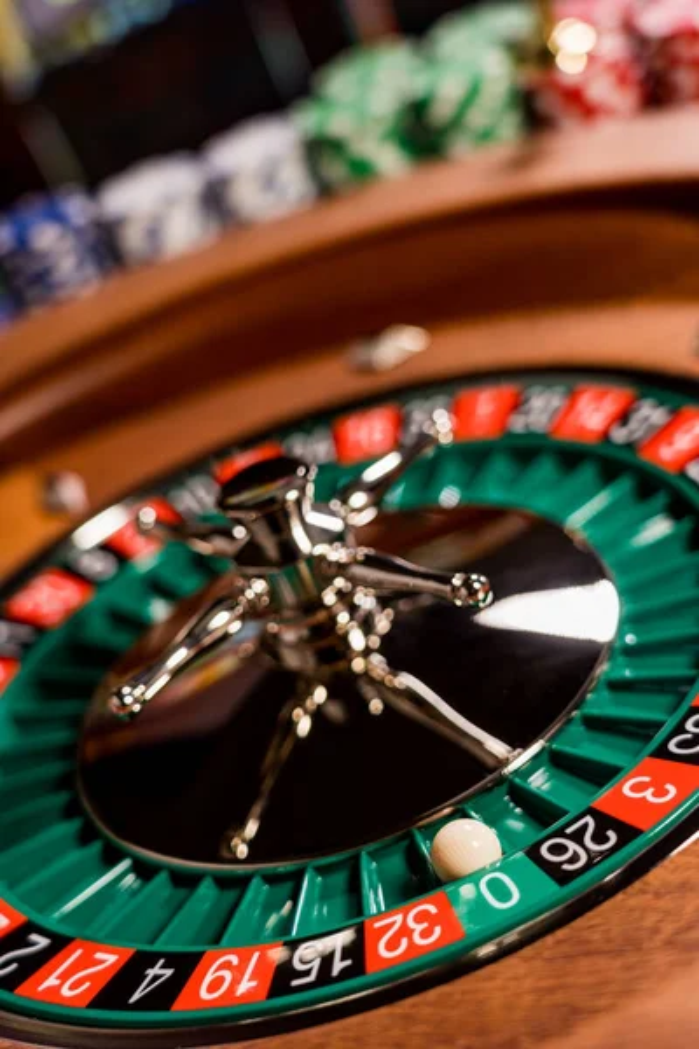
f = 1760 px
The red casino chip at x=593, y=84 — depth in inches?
The red casino chip at x=593, y=84 sits about 25 inches away.
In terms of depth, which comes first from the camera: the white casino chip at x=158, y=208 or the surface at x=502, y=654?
Closer: the surface at x=502, y=654
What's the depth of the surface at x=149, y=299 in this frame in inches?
I'd say 25 inches.
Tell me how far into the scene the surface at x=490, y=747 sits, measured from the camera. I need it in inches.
It's roughly 17 inches from the lens.
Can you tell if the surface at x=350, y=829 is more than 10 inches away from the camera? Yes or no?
Yes
